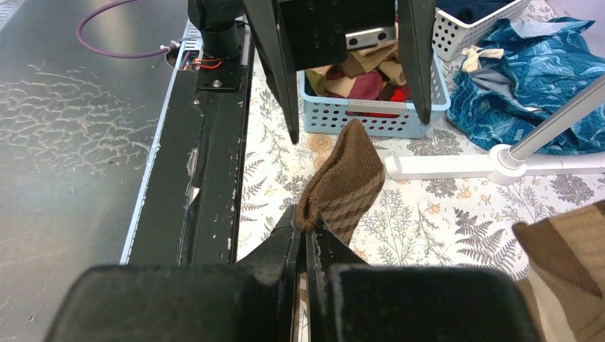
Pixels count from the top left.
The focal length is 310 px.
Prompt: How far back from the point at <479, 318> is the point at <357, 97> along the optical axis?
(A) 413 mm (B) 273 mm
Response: (A) 413 mm

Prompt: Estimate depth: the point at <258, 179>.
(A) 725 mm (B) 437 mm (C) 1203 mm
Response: (B) 437 mm

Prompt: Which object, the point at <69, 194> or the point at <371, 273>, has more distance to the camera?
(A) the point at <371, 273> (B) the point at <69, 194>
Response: (B) the point at <69, 194>

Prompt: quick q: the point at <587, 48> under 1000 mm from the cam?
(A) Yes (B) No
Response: (A) Yes

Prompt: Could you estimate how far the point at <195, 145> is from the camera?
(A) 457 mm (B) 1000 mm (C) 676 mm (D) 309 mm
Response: (A) 457 mm

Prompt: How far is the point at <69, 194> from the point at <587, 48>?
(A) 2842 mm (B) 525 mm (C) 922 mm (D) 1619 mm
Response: (C) 922 mm

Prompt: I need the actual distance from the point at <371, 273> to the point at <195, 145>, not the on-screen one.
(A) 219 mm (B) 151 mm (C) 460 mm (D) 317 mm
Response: (C) 460 mm

